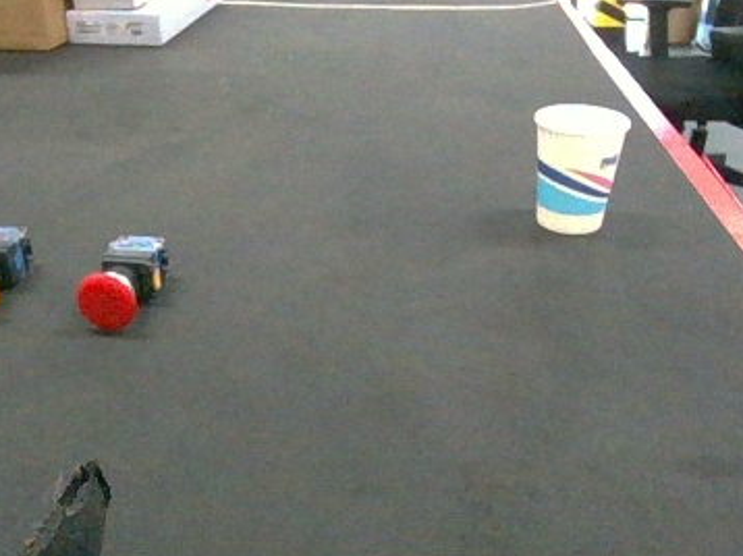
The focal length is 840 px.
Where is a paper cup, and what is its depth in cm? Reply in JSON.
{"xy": [582, 137], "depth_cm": 64.5}
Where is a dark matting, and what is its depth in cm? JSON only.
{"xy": [443, 457], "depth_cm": 44.4}
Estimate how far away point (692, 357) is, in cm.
53.0
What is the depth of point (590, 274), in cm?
62.5
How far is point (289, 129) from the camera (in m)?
0.901
